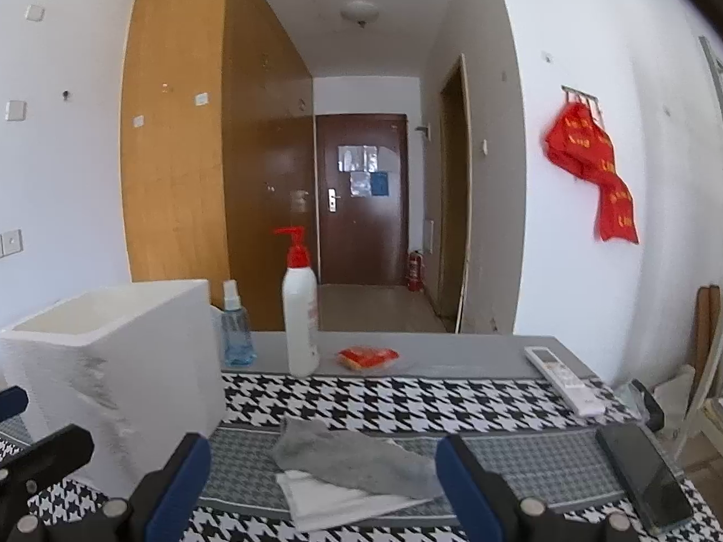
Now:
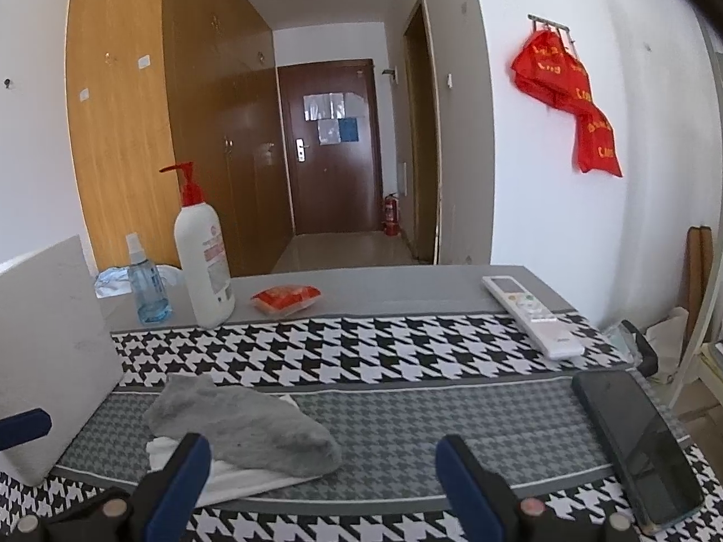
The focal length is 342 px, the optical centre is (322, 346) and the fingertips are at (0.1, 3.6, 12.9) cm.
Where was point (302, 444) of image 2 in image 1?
[418, 476]
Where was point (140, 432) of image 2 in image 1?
[262, 465]
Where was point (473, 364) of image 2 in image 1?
[524, 419]
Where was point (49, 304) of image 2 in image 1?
[181, 343]
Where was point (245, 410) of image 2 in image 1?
[364, 450]
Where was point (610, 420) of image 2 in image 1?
[625, 461]
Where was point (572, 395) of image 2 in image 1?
[596, 443]
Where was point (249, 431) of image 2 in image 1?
[374, 466]
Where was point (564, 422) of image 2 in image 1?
[591, 462]
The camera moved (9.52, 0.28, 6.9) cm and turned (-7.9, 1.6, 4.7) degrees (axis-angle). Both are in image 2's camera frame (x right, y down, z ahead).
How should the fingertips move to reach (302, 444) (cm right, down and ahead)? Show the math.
In image 1: (418, 476)
Lens distortion: too large to triangulate
Depth ~ 20.2 cm
Right of the camera ~ -1.2 cm
Down from the camera ~ 6.0 cm
From the fingertips = (right, down, depth) - fingertips = (-1.2, 6.0, 20.2) - (0.1, 3.6, 12.9) = (-1.3, 2.4, 7.3) cm
Between the fingers? no
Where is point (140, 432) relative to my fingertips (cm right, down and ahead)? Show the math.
In image 1: (262, 465)
Lens distortion: too large to triangulate
Depth ~ 25.1 cm
Right of the camera ~ -15.3 cm
Down from the camera ~ 7.3 cm
From the fingertips = (right, down, depth) - fingertips = (-15.3, 7.3, 25.1) - (0.1, 3.6, 12.9) = (-15.4, 3.7, 12.2) cm
Between the fingers? no
